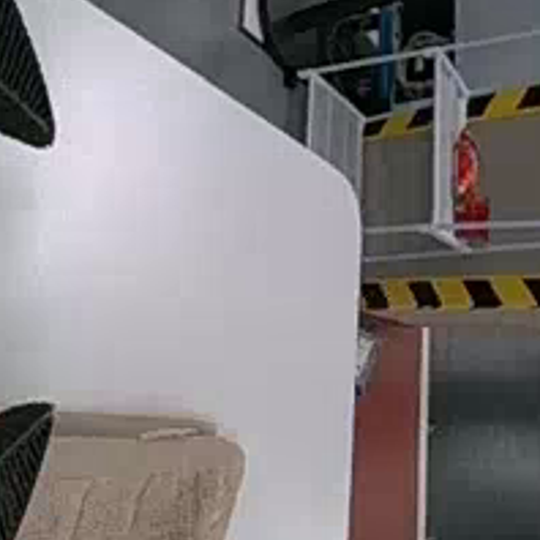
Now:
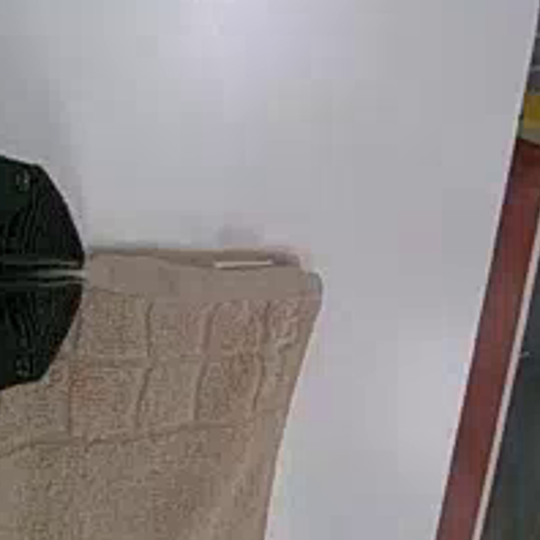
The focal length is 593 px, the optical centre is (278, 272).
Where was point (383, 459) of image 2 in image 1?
out of view
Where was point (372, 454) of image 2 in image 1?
out of view
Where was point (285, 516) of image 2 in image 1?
out of view
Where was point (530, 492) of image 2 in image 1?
out of view
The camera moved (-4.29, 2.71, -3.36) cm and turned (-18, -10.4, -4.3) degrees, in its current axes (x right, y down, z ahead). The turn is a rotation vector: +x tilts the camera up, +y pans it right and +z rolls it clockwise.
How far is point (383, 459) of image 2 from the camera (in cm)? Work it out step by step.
Match in image 1: out of view, so can't triangulate
Depth by eye ≈ 40.1 cm
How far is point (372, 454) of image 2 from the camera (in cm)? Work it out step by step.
Match in image 1: out of view, so can't triangulate
Depth by eye ≈ 39.0 cm
